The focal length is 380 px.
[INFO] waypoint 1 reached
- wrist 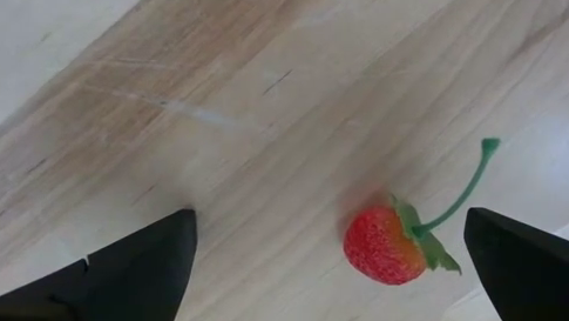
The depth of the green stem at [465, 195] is twelve centimetres.
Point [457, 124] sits eleven centimetres from the camera.
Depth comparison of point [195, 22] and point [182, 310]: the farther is point [182, 310].
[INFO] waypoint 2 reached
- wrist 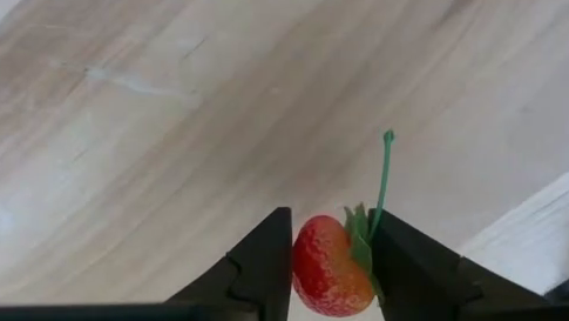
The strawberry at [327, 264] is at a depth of nine centimetres.
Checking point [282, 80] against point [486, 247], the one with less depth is point [282, 80].
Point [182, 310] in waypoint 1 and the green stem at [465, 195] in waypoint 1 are ten centimetres apart.
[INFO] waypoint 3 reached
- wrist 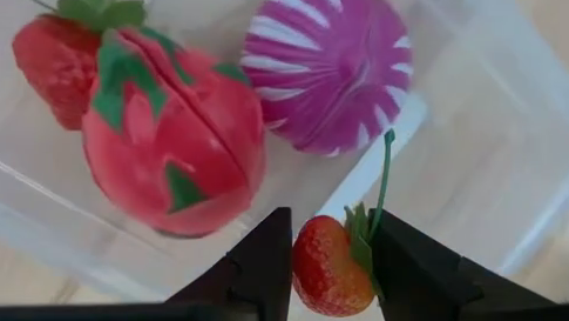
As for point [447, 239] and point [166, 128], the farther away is point [447, 239].
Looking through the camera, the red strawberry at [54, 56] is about ten centimetres away.
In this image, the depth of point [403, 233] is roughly nine centimetres.
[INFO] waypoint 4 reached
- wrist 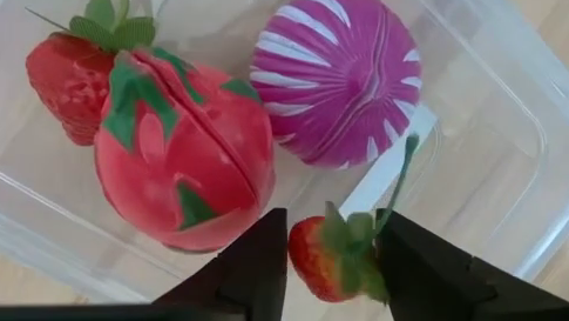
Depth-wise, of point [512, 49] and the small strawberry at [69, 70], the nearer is the small strawberry at [69, 70].
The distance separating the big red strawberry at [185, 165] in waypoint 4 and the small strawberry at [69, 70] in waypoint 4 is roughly four centimetres.
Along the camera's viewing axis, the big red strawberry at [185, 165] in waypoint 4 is nine centimetres out.
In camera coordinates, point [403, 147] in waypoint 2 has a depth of eleven centimetres.
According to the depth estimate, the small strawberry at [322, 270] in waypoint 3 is nine centimetres from the camera.
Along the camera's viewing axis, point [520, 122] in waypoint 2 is eleven centimetres out.
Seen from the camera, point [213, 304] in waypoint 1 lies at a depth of twelve centimetres.
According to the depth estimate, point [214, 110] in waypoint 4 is nine centimetres from the camera.
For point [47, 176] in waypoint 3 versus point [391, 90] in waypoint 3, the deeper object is point [47, 176] in waypoint 3.
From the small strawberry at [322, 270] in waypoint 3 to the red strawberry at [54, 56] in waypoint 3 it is nine centimetres.
